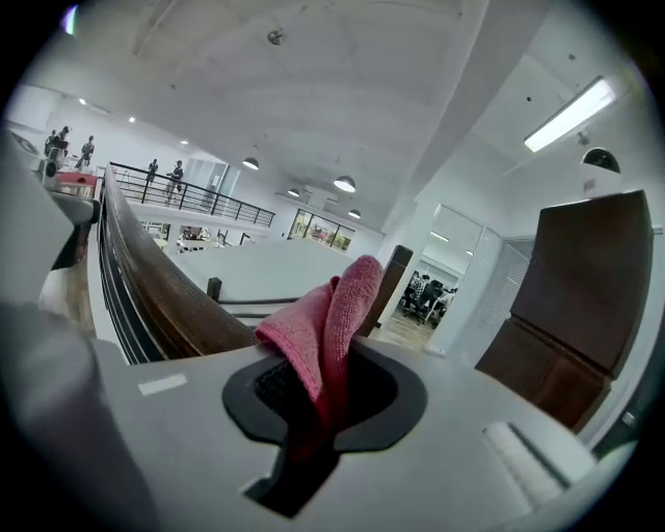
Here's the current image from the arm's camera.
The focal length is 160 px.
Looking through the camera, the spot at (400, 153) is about 2.9 meters away.
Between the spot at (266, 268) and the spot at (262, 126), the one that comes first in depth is the spot at (266, 268).
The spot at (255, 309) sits 1.7 meters from the camera.
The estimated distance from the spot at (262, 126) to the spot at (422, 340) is 6.4 meters.
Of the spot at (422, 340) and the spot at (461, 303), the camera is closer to the spot at (461, 303).
